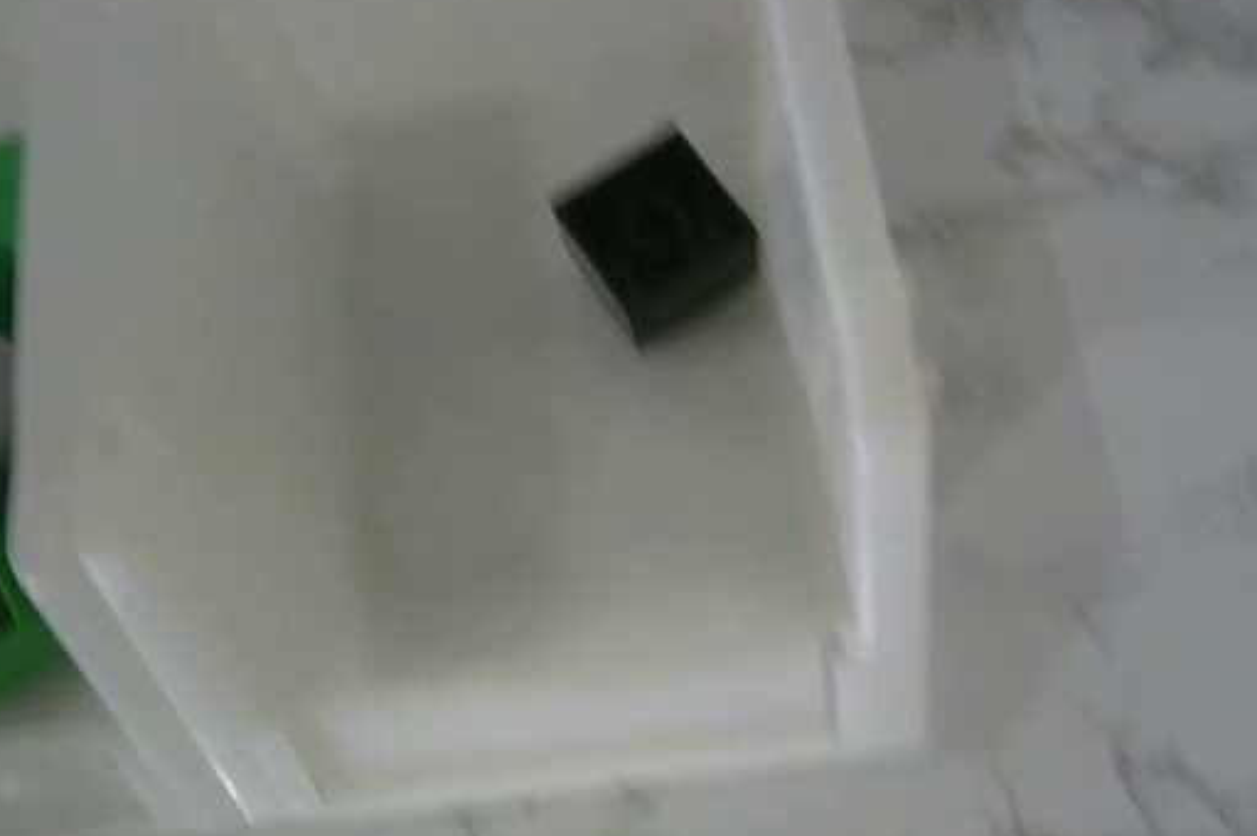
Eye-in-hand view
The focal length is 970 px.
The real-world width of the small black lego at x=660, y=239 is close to 34 millimeters.
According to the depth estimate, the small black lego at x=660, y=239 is 198 millimeters from the camera.
